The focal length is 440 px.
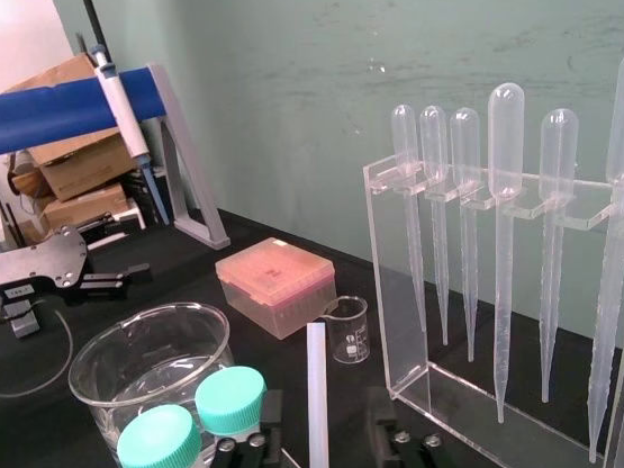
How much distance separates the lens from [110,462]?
32.3cm

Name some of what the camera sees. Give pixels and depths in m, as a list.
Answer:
- stirring rod (317, 403): 0.158 m

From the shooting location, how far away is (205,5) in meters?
1.108

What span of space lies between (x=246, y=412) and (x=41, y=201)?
6.733 ft

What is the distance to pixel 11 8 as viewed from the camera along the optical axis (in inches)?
79.51

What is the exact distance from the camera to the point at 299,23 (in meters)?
0.873

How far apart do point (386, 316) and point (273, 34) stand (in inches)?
31.69

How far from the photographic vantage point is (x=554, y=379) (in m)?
0.333

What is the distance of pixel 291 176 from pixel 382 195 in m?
0.840

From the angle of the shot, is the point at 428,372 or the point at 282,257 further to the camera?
the point at 282,257

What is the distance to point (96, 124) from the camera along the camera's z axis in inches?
22.59

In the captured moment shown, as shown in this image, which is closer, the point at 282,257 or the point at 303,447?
the point at 303,447

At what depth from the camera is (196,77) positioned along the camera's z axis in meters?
1.289

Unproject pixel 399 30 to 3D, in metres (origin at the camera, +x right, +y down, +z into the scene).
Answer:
(0.137, -0.317, 0.707)

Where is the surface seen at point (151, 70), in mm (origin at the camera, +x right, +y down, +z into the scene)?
(-224, -227, 615)

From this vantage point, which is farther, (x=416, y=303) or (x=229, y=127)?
(x=229, y=127)

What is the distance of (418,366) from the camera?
35.0 cm

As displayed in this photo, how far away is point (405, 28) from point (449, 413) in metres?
0.590
